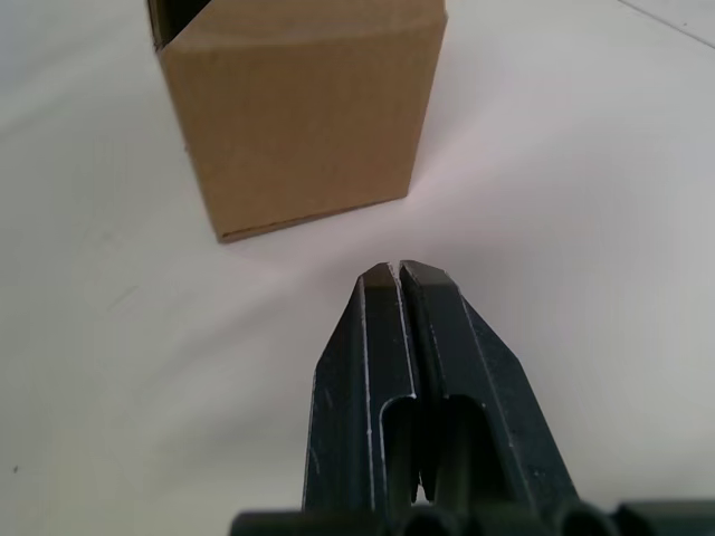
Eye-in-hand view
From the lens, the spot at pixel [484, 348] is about 2.6 inches away.
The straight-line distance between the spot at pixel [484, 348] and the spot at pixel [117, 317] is 4.3 inches.
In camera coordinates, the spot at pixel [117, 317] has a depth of 5.0 inches.
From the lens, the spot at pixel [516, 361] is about 2.6 inches away.
